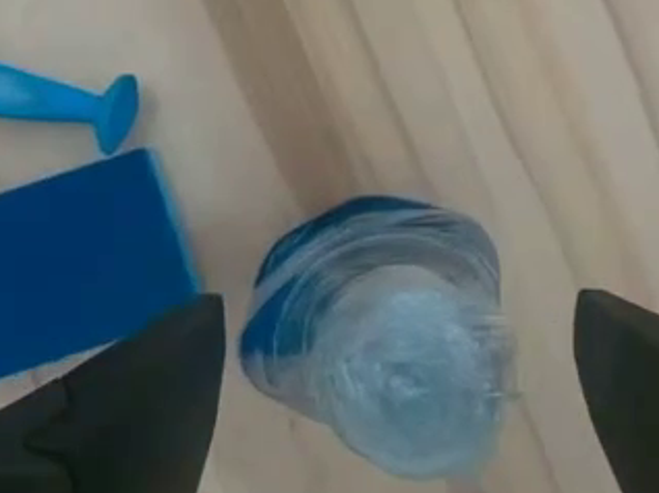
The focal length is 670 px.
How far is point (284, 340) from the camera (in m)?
0.134
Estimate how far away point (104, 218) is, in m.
0.239
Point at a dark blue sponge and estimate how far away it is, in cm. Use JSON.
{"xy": [25, 276], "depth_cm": 23.8}
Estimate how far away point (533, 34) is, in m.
0.260
